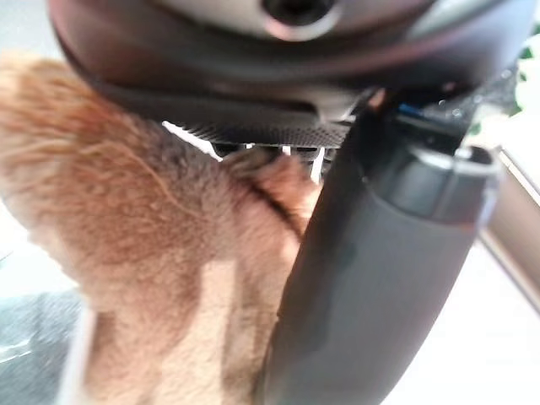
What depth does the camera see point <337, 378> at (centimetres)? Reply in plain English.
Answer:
Looking through the camera, point <337, 378> is about 6.3 centimetres away.
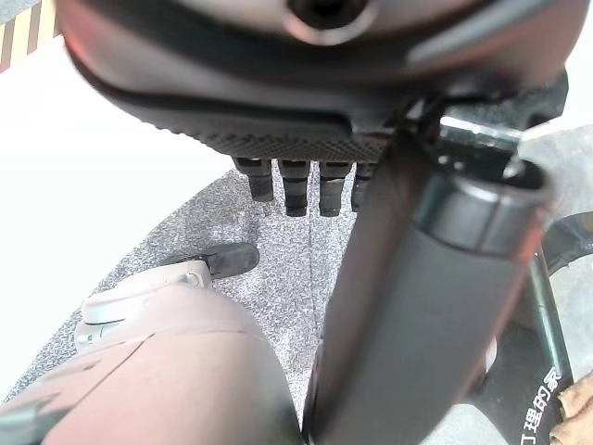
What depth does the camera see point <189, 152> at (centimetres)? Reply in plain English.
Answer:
Looking through the camera, point <189, 152> is about 57.3 centimetres away.
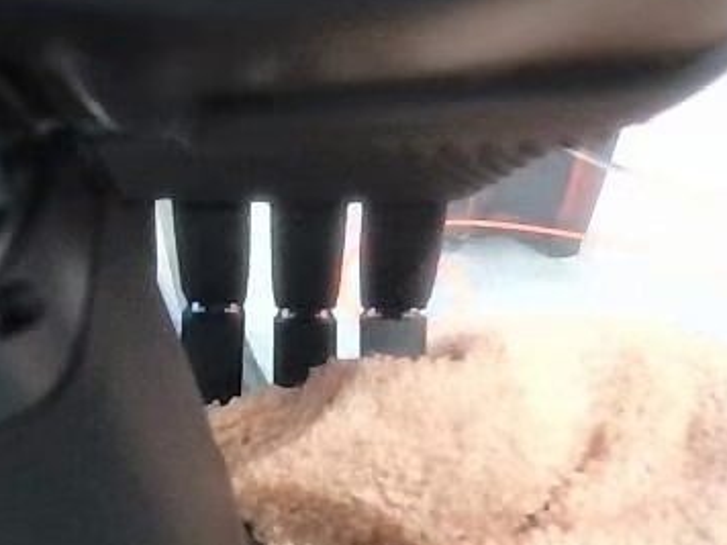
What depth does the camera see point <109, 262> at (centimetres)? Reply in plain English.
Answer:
Looking through the camera, point <109, 262> is about 5.1 centimetres away.
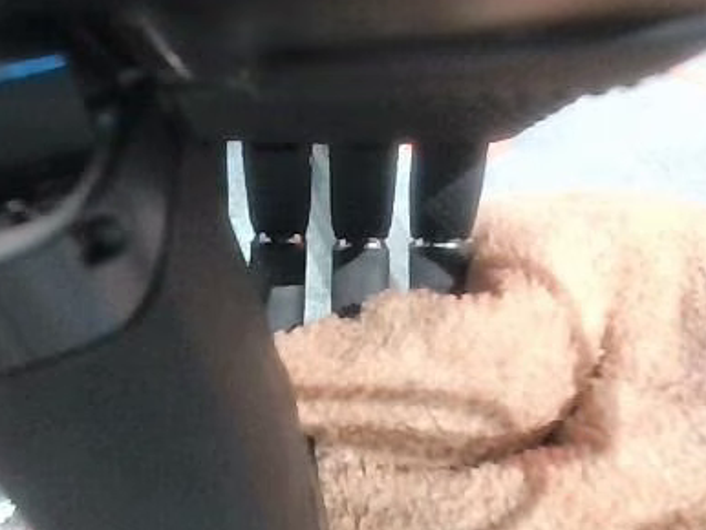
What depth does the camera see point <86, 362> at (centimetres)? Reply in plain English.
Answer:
Looking through the camera, point <86, 362> is about 5.0 centimetres away.
